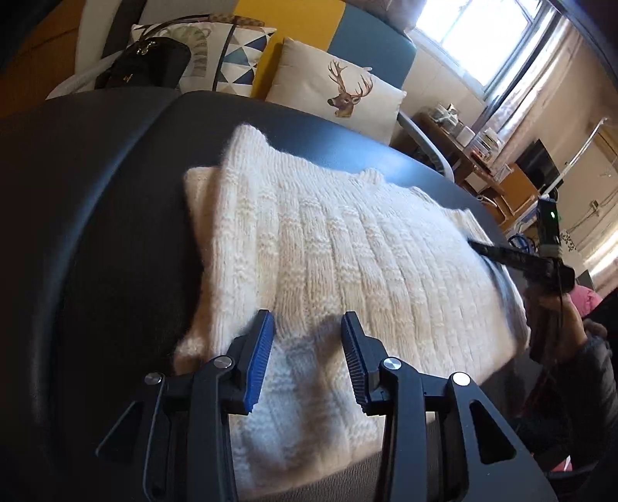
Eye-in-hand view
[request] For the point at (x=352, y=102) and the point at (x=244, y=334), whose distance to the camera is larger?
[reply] The point at (x=352, y=102) is further away.
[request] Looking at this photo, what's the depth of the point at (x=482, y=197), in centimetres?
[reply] Close to 105.8 centimetres.
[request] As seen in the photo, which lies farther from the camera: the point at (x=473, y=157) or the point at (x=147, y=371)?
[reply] The point at (x=473, y=157) is further.
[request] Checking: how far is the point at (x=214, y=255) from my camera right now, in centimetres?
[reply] Depth: 11.9 centimetres.
